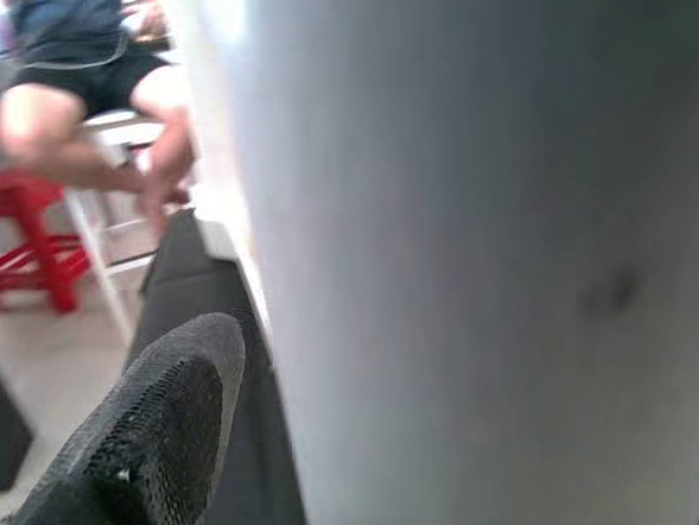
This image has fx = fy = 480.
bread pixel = not visible
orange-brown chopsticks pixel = not visible
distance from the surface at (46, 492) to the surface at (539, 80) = 75 millimeters
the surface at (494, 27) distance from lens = 41 millimeters
